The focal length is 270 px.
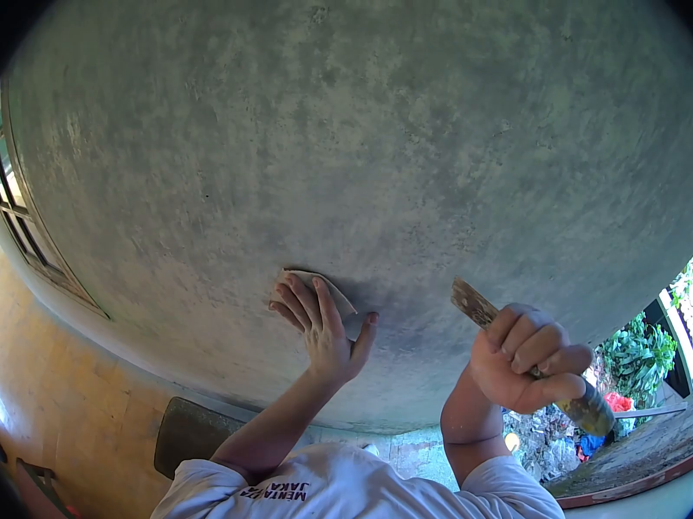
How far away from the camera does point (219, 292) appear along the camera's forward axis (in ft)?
1.128

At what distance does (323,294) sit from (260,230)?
9.8cm

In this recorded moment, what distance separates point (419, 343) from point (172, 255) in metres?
0.373

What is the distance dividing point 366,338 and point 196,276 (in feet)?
0.803

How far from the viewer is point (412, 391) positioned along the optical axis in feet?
1.882

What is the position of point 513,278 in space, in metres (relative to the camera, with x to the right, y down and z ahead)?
(0.186, 0.020, 0.255)

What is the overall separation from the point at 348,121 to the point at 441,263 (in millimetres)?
161

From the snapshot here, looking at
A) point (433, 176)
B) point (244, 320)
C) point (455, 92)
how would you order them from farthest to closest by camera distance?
point (244, 320)
point (433, 176)
point (455, 92)

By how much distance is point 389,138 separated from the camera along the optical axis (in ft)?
0.562

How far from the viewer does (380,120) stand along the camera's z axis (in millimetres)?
162

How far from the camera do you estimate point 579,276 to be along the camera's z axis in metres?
0.233

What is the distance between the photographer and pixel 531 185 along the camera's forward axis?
0.572ft

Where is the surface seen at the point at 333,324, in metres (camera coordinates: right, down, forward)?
(-0.016, 0.077, 0.306)

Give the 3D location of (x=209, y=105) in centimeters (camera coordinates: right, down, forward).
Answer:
(-10.6, -11.9, 15.9)

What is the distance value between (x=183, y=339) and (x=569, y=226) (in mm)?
736

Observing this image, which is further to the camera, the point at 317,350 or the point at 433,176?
the point at 317,350

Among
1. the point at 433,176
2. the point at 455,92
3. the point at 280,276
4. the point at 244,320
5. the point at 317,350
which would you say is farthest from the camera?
the point at 244,320

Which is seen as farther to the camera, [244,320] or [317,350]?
[244,320]

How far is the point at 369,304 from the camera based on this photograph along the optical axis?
0.321m

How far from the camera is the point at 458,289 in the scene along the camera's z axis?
0.222 meters

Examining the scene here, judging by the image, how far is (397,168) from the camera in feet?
0.620

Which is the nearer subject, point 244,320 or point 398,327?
point 398,327

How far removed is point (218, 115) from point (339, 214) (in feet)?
0.435
